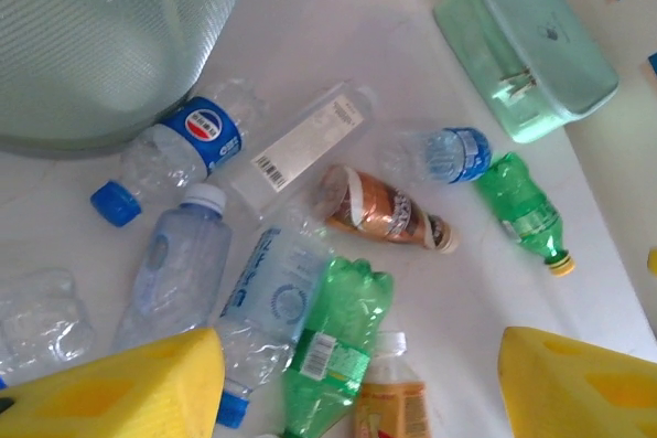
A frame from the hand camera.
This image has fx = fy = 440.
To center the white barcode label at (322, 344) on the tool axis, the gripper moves 26 millimetres left and 170 millimetres down.
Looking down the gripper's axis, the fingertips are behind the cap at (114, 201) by 194 millimetres.
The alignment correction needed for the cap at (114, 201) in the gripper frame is 169 millimetres left and 65 millimetres down.
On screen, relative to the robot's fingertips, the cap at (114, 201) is higher.
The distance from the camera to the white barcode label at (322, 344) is 319 millimetres.
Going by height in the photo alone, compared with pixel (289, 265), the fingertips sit lower.
